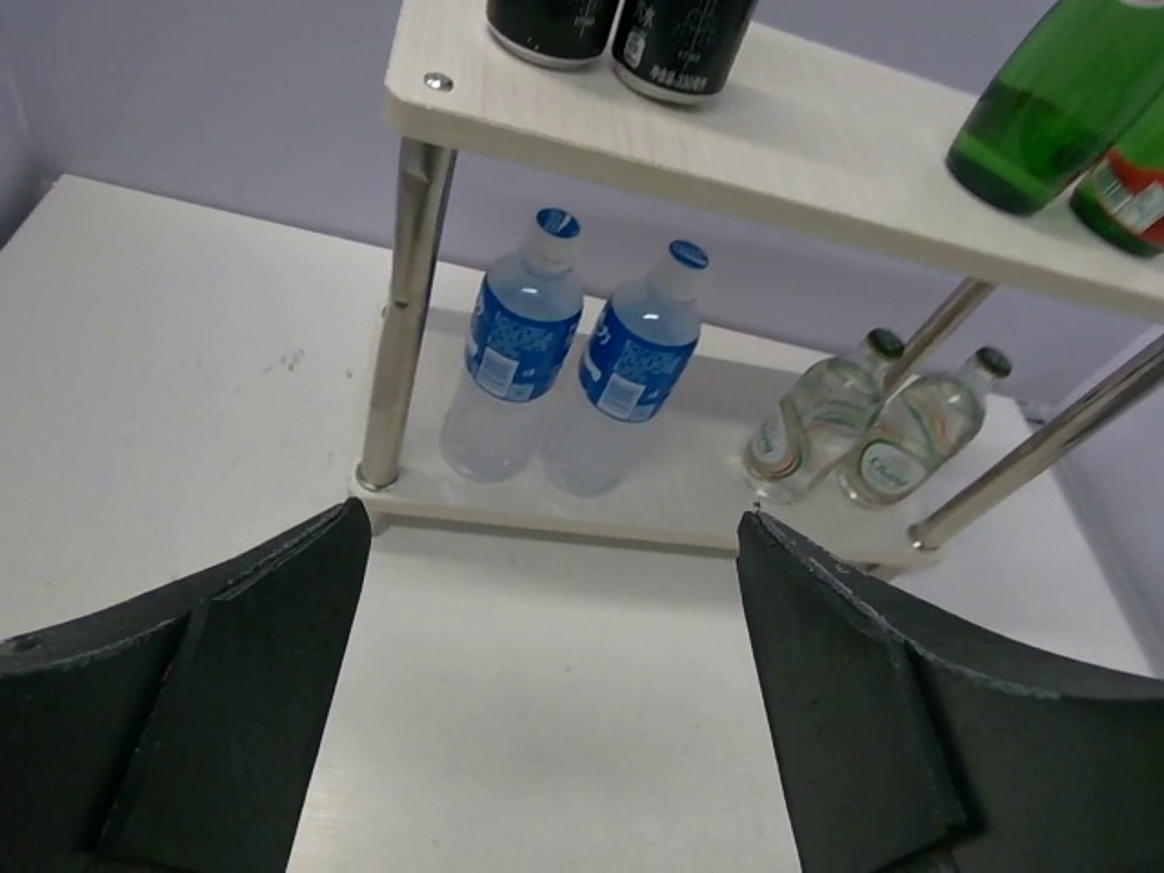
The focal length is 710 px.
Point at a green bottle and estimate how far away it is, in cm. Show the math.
Pixel: (1084, 71)
Edge pixels: (1015, 52), (1116, 138)
Span in the image = √((1116 − 1015)² + (138 − 52)²) = 133 px
Actual span ≈ 6.5 cm
Distance from the camera = focal length × actual span / span in the image = 710 × 6.5 / 133 = 34.7 cm
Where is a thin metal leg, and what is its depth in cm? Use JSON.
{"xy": [426, 164], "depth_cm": 30.6}
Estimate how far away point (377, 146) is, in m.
0.654
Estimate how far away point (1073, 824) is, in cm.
5.4
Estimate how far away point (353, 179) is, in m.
0.680
